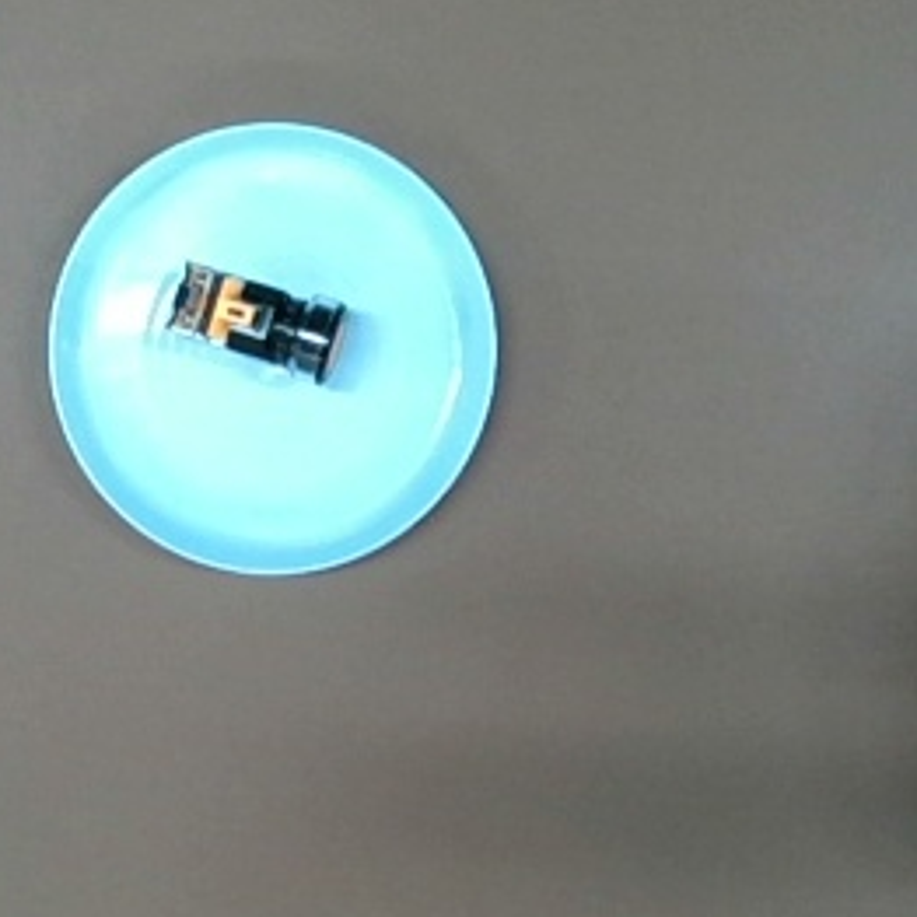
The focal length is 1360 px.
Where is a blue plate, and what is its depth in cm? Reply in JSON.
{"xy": [253, 467], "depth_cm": 58.0}
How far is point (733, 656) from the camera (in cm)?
59.1
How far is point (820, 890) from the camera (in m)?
0.60
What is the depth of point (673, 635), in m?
0.59
